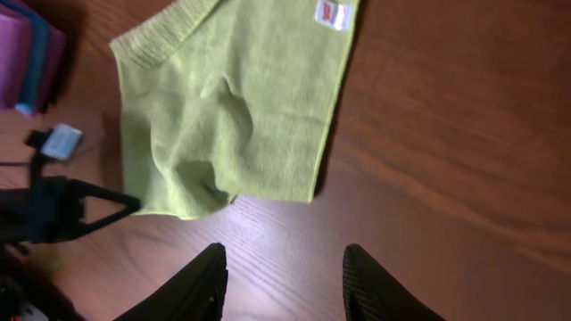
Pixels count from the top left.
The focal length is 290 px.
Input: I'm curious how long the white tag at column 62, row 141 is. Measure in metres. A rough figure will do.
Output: I'd say 0.04 m.
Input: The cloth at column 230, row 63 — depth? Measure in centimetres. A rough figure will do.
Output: I'd estimate 32 cm.
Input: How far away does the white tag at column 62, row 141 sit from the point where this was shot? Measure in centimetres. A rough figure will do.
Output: 33 cm or so.
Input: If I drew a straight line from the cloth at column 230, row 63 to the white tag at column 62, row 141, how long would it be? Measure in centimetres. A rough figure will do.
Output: My estimate is 21 cm.
